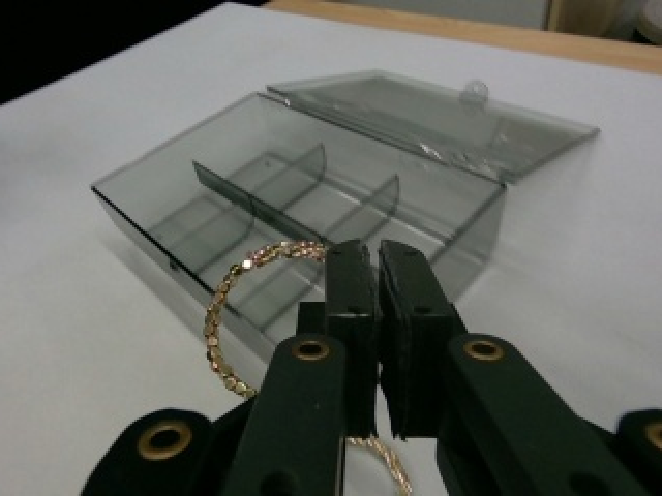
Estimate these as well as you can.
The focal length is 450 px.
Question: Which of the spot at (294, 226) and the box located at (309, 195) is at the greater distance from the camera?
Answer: box located at (309, 195)

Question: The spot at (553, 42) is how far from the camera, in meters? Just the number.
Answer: 0.424

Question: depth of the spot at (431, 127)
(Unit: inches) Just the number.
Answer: 12.2

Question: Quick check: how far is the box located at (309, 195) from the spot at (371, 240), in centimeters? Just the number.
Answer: 5.8

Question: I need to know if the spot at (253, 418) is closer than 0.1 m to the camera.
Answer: yep

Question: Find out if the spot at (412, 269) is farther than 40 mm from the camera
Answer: yep

